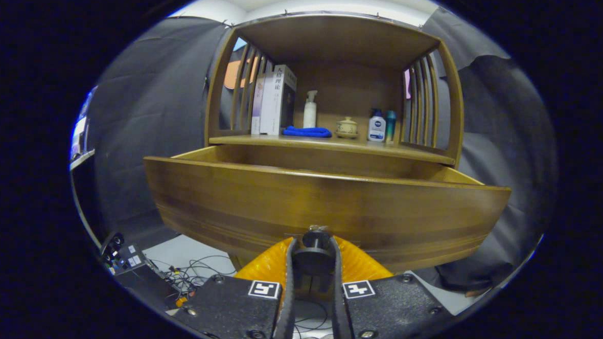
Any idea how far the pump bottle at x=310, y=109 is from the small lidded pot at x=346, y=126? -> around 14.4 centimetres
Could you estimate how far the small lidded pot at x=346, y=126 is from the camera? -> around 51.0 centimetres
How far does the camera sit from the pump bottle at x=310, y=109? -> around 54.3 centimetres
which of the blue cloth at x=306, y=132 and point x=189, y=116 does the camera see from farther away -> point x=189, y=116
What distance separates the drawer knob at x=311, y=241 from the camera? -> around 11.8 centimetres
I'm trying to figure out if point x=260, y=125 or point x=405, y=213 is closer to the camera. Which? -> point x=405, y=213
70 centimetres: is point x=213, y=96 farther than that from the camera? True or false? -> false
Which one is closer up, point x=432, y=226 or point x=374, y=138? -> point x=432, y=226
